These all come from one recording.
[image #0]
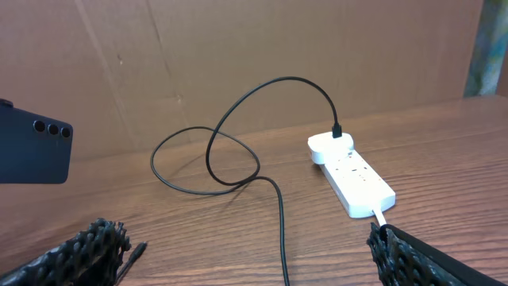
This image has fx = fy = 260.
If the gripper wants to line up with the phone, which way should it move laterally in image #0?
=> Left.
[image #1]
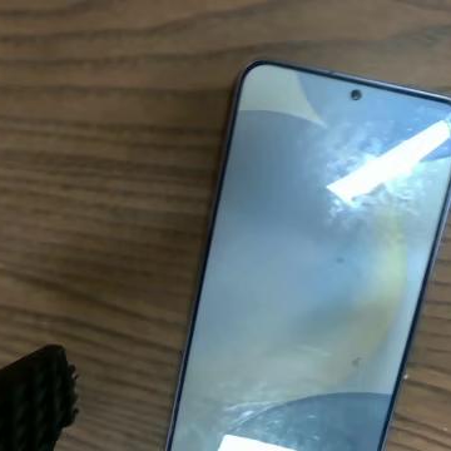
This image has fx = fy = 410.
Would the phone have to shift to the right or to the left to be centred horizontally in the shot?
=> Left.
